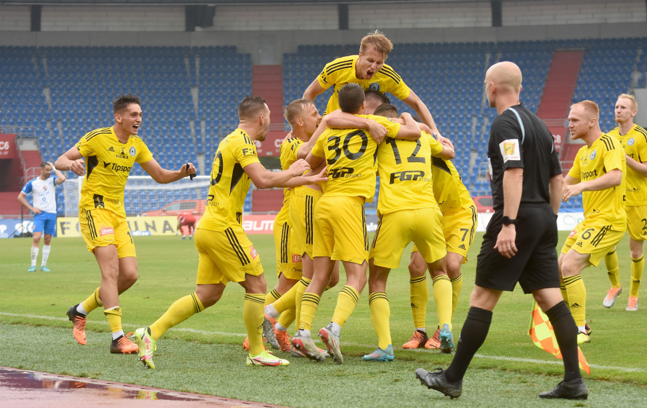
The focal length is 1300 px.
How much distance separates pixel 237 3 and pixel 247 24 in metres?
7.44

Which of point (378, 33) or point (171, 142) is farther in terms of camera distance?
point (171, 142)

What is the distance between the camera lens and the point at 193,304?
1108 cm

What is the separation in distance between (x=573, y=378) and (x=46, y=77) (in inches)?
2715

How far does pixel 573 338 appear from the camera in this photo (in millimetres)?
8383

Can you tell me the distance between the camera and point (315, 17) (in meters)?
76.9

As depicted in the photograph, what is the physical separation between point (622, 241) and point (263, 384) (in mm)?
34092

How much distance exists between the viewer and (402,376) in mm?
9797

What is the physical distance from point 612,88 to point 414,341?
63191mm

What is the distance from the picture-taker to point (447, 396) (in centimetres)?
864

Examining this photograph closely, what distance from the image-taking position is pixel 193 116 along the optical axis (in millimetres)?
73875

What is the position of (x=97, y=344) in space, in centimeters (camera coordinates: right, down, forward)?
(-225, 140, 1301)

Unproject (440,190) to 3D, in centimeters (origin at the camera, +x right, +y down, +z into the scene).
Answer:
(118, -13, 1317)

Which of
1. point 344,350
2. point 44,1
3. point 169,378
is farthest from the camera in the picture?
point 44,1

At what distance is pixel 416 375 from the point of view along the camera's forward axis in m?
8.45

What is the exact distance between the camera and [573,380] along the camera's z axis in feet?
26.9

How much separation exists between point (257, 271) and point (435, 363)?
5.43 ft

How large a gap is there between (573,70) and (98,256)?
6512cm

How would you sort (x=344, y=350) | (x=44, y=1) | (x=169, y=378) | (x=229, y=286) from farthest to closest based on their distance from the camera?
(x=44, y=1)
(x=229, y=286)
(x=344, y=350)
(x=169, y=378)

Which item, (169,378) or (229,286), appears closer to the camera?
(169,378)

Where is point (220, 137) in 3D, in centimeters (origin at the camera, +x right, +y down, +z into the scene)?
(-558, -358, 7062)

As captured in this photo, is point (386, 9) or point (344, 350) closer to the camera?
point (344, 350)

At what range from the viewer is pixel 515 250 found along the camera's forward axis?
8.09 m
